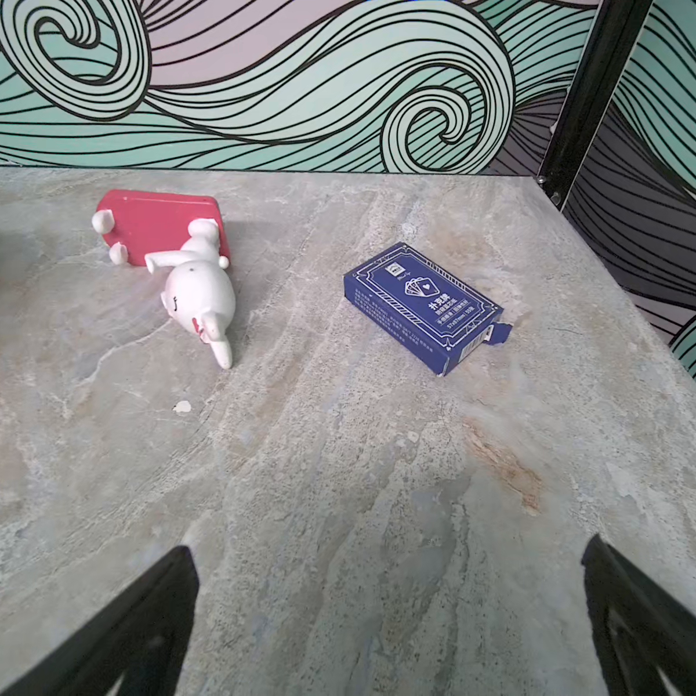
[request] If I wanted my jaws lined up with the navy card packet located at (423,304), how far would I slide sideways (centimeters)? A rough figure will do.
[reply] 3 to the right
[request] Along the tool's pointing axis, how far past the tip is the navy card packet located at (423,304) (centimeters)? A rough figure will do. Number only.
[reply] 18
